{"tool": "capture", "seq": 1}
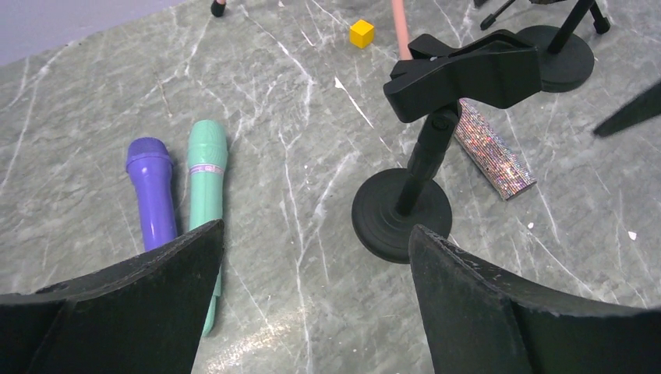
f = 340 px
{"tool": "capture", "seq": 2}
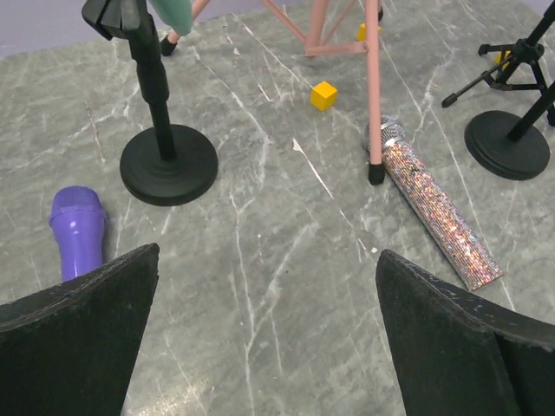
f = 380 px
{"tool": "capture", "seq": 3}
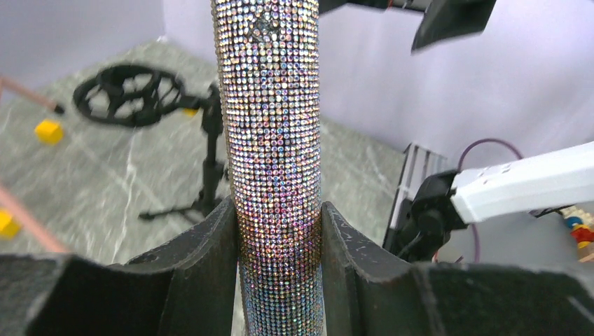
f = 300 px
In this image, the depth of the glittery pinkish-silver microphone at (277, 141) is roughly 105 mm.
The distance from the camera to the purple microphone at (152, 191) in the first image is 363 mm.
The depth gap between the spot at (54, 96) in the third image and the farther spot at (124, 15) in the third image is 113 mm.
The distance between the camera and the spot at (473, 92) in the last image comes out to 608 mm.
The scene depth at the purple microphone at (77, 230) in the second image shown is 346 mm.
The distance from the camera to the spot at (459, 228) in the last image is 417 mm.
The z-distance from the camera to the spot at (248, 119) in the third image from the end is 446 mm.
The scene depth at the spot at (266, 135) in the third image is 105 mm.
